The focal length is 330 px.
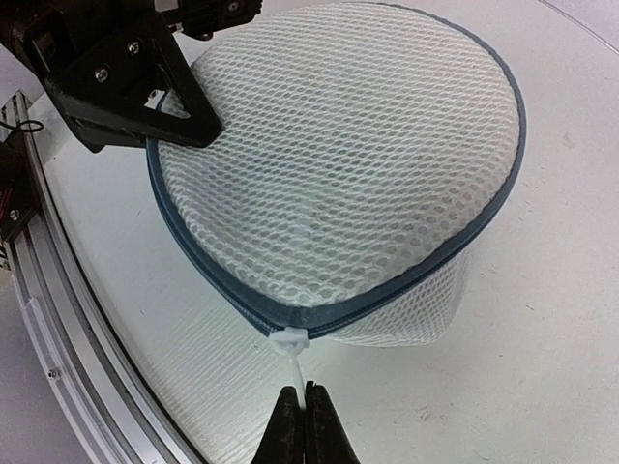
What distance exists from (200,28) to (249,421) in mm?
269

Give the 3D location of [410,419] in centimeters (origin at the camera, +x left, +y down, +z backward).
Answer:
(-7.4, 12.8, -19.6)

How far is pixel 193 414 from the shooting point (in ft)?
0.711

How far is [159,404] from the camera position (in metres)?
0.220

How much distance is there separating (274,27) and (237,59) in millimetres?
29

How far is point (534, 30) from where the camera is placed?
312 millimetres

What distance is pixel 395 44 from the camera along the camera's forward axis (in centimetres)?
14.8

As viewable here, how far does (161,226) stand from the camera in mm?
277

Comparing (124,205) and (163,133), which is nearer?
(163,133)

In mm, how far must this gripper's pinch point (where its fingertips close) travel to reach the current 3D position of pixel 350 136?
103

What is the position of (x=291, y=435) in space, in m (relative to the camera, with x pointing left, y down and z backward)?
(0.003, 0.047, -0.067)

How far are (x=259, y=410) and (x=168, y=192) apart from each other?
16.8 cm

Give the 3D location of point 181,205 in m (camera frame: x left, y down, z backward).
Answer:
(0.046, -0.010, -0.121)

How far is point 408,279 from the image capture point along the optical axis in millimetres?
94

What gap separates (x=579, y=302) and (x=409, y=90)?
22.1 cm

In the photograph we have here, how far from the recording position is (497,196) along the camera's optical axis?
10.5 centimetres

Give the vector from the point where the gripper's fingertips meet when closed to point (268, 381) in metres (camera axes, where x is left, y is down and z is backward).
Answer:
(0.025, 0.054, -0.126)

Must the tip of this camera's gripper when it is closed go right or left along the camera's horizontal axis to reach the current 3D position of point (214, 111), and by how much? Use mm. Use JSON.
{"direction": "left", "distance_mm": 41}

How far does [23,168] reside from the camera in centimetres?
31.8

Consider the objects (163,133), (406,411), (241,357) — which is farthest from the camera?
(241,357)

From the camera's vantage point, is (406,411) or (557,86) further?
(557,86)

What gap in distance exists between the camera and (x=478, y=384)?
19.6 cm

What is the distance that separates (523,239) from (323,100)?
7.77 inches

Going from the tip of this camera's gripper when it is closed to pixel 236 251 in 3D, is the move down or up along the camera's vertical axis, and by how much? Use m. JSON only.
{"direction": "up", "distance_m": 0.045}

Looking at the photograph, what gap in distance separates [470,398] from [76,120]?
0.301 meters

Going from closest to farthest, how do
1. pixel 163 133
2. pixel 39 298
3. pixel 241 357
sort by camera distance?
pixel 163 133 < pixel 241 357 < pixel 39 298
